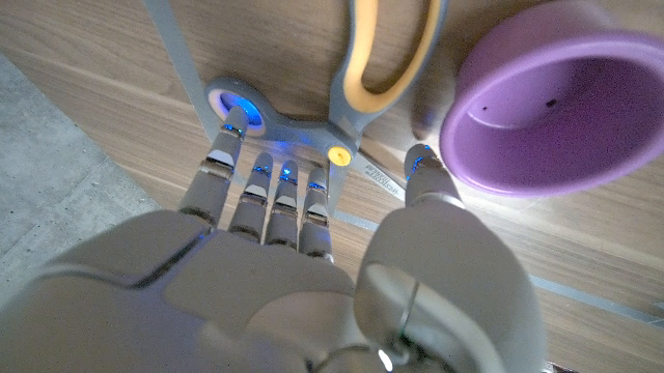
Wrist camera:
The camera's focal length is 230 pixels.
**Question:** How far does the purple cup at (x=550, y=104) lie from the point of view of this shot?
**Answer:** Depth: 4.1 inches.

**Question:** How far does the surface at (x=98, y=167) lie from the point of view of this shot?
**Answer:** Depth: 13.1 inches.

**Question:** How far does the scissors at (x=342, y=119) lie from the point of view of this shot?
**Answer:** Depth: 5.7 inches.

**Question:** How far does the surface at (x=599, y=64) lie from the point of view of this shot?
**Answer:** Depth: 3.3 inches.

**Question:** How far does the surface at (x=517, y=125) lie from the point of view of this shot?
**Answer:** Depth: 4.5 inches.

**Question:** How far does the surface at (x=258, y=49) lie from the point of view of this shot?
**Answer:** Depth: 5.3 inches.

